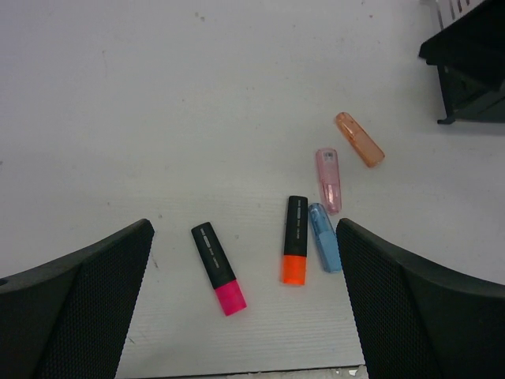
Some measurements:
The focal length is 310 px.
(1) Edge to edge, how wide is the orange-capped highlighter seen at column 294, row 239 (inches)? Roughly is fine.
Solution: 1 in
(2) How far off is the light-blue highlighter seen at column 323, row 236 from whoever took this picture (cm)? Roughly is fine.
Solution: 37 cm
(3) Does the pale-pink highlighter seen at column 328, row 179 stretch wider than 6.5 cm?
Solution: No
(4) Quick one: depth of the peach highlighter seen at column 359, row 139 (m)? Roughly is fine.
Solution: 0.41 m
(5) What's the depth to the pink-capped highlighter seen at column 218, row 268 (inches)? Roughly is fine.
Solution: 13 in
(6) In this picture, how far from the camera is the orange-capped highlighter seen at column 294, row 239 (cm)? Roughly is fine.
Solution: 36 cm
